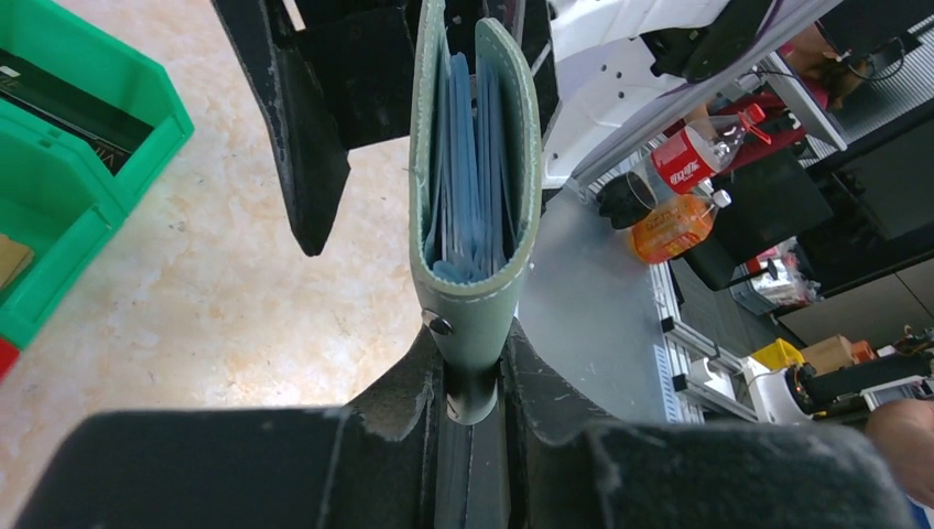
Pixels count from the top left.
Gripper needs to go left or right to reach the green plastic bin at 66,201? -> left
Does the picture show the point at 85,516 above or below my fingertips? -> below
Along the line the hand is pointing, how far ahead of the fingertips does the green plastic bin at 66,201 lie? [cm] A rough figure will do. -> 18 cm
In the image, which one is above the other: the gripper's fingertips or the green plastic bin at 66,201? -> the green plastic bin at 66,201
